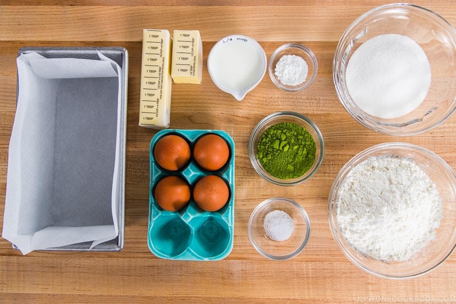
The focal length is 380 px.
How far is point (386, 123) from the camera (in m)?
0.459
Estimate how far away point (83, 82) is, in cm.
48.9
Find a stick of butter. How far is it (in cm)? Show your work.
Pixel: (155, 78)
Edges: (154, 128), (157, 29)
Span in pixels = sqrt((157 - 154)^2 + (128 - 29)^2) = 99 px
True span ≈ 11.5 cm
Depth = focal length * true span / span in pixels = 380 * 11.5 / 99 = 44.1 cm
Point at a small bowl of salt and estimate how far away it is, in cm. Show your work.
Pixel: (279, 228)
Edges: (272, 198), (286, 259)
Span in pixels = sqrt((286 - 272)^2 + (259 - 198)^2) = 63 px
True span ≈ 7.8 cm
Depth = focal length * true span / span in pixels = 380 * 7.8 / 63 = 47.0 cm
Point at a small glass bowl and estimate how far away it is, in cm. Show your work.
Pixel: (287, 119)
Edges: (248, 143), (324, 148)
Span in pixels = sqrt((324 - 248)^2 + (148 - 143)^2) = 76 px
True span ≈ 9.4 cm
Depth = focal length * true span / span in pixels = 380 * 9.4 / 76 = 47.0 cm
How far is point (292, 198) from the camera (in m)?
0.471
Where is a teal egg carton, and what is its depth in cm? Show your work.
Pixel: (191, 219)
Edges: (190, 260), (193, 130)
Span in pixels = sqrt((193 - 190)^2 + (260 - 130)^2) = 130 px
True span ≈ 14.7 cm
Depth = focal length * true span / span in pixels = 380 * 14.7 / 130 = 43.0 cm
